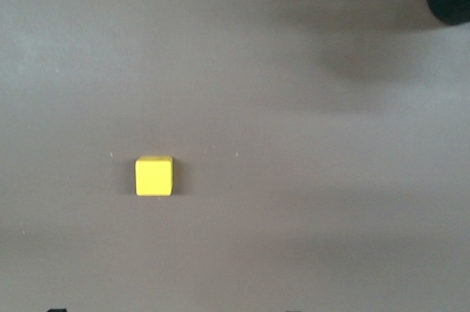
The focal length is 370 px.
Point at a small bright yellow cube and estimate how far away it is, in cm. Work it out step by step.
Pixel: (154, 170)
Opposite edges: (153, 157), (153, 195)
Apparent size = 195 - 157 = 38 px
Actual size ≈ 5.4 cm
Depth = focal length * actual size / apparent size = 370 * 5.4 / 38 = 52.6 cm
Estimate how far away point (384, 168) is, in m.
0.568
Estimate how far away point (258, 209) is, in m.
0.582
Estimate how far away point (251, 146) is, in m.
0.561
